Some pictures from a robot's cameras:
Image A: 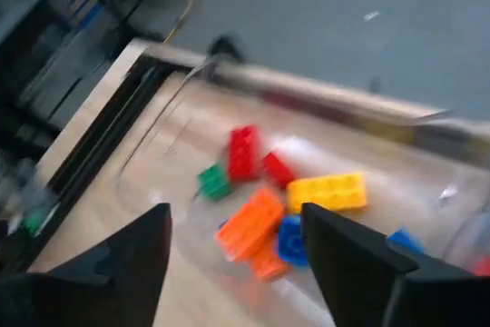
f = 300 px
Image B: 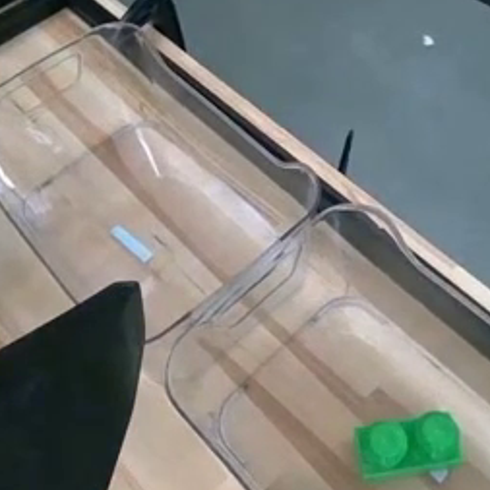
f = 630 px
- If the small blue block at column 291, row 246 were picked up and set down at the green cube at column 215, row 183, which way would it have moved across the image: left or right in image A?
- left
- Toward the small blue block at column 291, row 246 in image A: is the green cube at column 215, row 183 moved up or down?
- down
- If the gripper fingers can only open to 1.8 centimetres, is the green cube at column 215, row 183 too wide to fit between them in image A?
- yes
